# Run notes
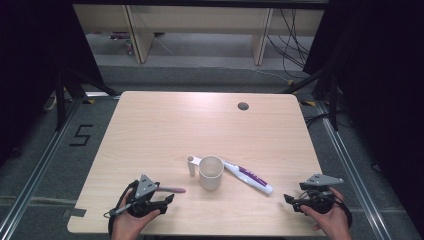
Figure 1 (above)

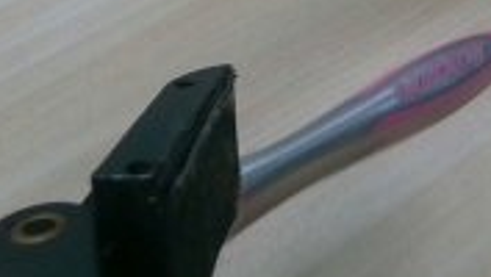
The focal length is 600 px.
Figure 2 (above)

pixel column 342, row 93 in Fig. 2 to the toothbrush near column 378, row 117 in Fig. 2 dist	1.3 centimeters.
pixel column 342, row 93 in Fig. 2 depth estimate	15.5 centimeters.
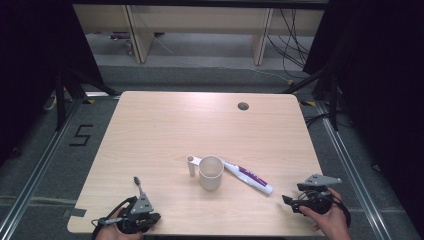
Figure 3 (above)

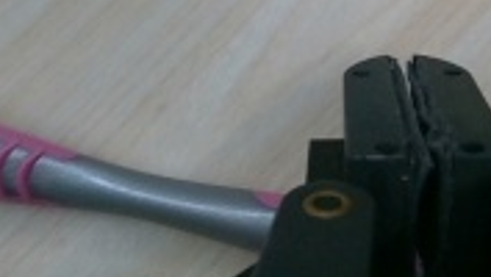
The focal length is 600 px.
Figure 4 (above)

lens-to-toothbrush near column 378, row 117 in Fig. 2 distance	14.8 centimeters.
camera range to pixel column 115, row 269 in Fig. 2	7.6 centimeters.
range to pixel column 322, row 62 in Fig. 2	16.0 centimeters.
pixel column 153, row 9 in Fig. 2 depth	17.4 centimeters.
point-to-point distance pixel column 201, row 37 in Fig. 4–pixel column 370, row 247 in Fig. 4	7.0 centimeters.
